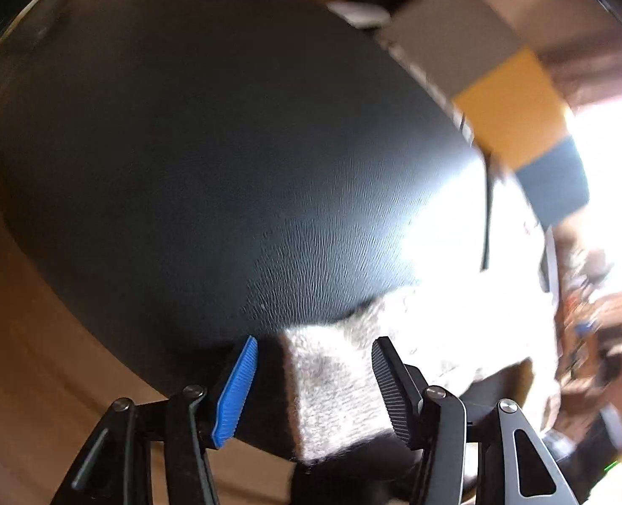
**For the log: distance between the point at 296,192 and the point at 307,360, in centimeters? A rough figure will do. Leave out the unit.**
12

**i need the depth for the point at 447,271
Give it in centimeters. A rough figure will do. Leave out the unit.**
25

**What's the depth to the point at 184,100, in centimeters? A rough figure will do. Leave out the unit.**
17

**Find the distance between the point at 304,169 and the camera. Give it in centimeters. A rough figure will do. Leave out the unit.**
20

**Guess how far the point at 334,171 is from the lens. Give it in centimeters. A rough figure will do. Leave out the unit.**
21

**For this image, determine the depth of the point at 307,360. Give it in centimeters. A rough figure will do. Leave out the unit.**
15

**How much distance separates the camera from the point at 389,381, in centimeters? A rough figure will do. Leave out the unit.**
9

